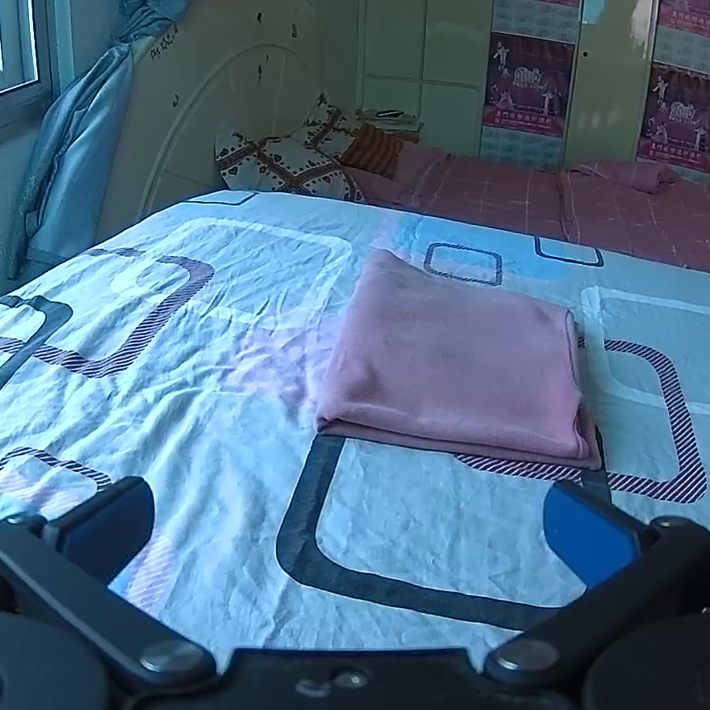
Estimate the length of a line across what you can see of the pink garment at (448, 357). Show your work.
Actual size ≈ 22.8 cm
Opposite edges: (338, 339), (577, 379)
Apparent size = sqrt((577 - 338)^2 + (379 - 339)^2) = 242 px
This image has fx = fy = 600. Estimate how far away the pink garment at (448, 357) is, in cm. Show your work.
Depth = focal length * actual size / apparent size = 600 * 22.8 / 242 = 56.5 cm
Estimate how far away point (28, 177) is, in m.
0.94
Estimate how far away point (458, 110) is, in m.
2.65
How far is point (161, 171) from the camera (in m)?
1.24
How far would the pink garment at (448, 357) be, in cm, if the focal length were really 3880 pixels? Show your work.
Depth = focal length * actual size / apparent size = 3880 * 22.8 / 242 = 365.6 cm
